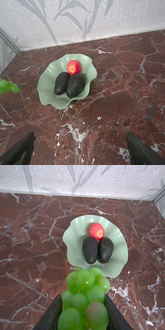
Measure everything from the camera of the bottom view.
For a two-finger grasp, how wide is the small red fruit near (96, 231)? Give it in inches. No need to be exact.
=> 2
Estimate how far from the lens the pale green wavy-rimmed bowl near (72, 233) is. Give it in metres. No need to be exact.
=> 0.32
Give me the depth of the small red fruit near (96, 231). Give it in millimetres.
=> 329
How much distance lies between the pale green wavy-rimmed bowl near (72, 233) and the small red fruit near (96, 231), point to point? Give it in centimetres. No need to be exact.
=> 9
